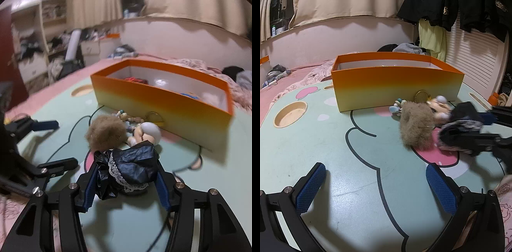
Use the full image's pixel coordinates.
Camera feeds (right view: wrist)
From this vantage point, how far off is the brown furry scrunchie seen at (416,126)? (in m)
0.115 m
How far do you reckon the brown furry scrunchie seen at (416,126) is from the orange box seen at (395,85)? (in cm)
8.1 cm
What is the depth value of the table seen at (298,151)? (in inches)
4.6 in
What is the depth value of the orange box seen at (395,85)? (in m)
0.168 m
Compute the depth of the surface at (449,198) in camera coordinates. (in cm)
6.3 cm
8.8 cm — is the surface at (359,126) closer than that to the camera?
no
